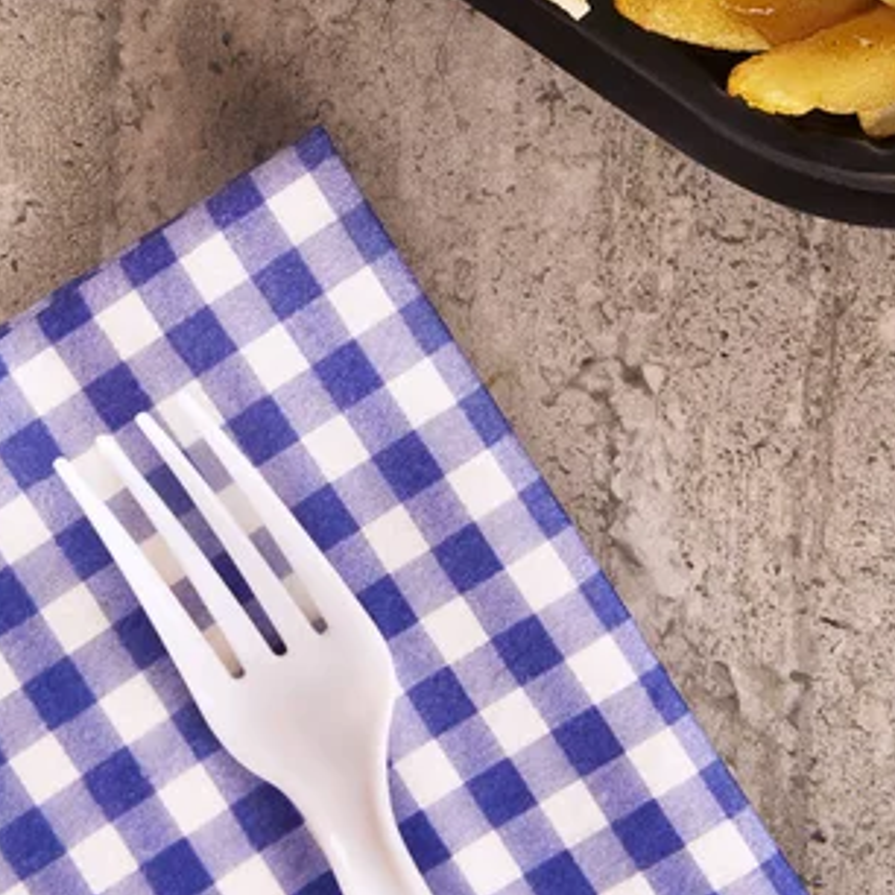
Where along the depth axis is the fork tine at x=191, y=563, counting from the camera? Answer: Around 54.7 centimeters.
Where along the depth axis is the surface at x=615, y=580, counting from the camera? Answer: Around 57.7 centimeters.
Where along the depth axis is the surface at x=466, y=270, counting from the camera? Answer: Around 57.6 centimeters.
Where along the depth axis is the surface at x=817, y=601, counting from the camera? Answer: Around 57.9 centimeters.
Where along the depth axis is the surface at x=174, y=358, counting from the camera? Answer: Around 56.1 centimeters.
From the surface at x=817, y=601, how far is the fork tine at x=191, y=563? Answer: 11.2 centimeters or so.
